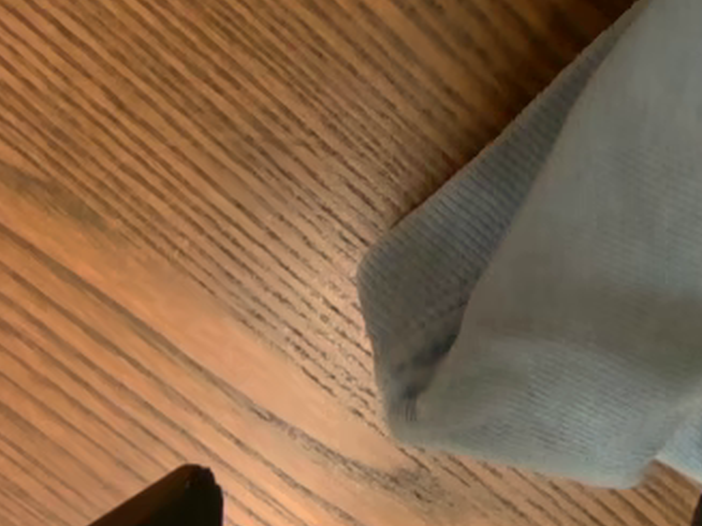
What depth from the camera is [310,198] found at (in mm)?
123

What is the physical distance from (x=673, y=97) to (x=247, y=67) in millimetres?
67

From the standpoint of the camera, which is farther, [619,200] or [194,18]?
[194,18]

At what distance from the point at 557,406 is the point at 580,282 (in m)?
0.019

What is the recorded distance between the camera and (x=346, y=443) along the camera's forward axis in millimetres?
141

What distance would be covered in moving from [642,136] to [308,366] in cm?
7.7

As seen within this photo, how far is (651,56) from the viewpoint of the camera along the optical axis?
85mm

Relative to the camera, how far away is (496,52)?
10.2 cm

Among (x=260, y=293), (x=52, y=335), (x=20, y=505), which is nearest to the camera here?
(x=260, y=293)

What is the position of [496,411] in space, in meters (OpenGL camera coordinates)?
(0.022, -0.023, -0.104)

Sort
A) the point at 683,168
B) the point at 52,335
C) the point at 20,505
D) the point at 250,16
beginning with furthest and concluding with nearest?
the point at 20,505
the point at 52,335
the point at 250,16
the point at 683,168

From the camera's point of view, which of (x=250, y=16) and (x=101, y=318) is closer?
(x=250, y=16)

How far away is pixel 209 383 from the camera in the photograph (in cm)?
14.7

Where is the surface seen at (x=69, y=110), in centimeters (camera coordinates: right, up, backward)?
(-4.9, 2.7, -13.3)

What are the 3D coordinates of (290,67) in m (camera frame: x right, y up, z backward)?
(-0.009, 0.032, -0.115)

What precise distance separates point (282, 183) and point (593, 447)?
0.221ft

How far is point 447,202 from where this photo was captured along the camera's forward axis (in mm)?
111

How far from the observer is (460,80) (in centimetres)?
10.6

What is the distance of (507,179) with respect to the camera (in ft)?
0.343

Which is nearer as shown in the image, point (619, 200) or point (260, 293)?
point (619, 200)

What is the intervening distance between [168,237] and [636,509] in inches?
3.98

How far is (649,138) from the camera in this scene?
3.45 inches

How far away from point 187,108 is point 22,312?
64 mm
